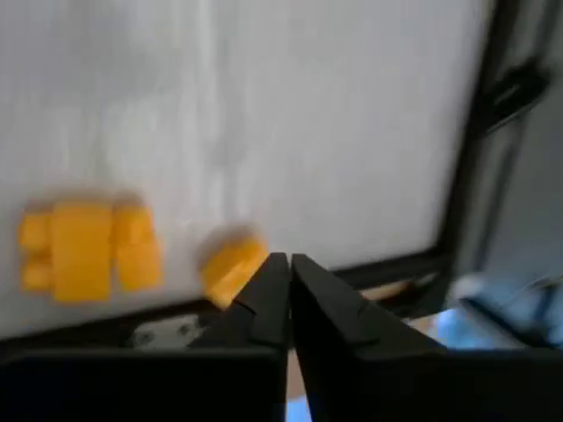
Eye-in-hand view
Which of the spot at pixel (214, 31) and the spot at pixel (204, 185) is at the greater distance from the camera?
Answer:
The spot at pixel (204, 185).
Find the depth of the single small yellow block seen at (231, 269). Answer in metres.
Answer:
Approx. 0.304 meters.
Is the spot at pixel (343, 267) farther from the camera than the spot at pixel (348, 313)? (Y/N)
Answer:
Y.
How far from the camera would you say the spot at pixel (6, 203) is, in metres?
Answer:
Approx. 0.240 meters.
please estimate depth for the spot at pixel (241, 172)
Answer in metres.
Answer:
Approx. 0.305 meters.
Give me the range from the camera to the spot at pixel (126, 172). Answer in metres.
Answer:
Approx. 0.267 meters.
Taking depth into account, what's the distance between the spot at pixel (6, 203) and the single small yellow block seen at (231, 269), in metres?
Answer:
Approx. 0.167 meters.
